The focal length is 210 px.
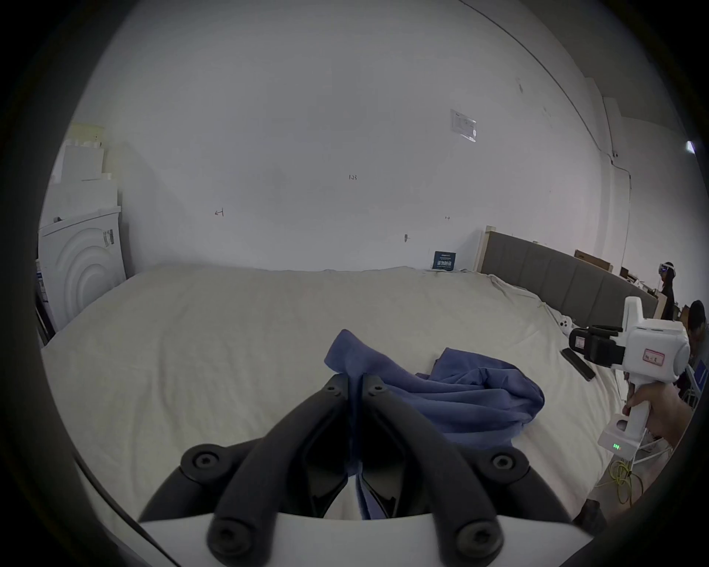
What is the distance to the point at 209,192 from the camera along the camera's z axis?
77.5cm

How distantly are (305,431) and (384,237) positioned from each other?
109.3 centimetres

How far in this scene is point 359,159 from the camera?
2.992 feet

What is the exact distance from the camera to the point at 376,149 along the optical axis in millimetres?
910

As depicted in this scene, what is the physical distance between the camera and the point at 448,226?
3.862 feet

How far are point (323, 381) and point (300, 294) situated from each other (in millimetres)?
391

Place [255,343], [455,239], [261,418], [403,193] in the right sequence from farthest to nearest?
[455,239] → [403,193] → [255,343] → [261,418]

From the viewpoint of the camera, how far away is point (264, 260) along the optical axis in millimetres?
971

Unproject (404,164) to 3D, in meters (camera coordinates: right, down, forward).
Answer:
(0.263, -0.633, 0.975)

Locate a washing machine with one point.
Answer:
(81, 268)

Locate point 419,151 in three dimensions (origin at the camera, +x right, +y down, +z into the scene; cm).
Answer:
(35.2, -72.5, 96.2)

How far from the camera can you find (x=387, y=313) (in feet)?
2.082

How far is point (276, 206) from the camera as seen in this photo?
2.940 ft

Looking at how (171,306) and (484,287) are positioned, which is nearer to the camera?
(171,306)

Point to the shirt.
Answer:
[461,395]

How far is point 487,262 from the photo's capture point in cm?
118.4

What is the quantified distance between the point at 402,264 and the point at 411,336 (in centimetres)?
71.8

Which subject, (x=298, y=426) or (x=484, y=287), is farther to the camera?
(x=484, y=287)

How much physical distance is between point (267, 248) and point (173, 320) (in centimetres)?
60.3
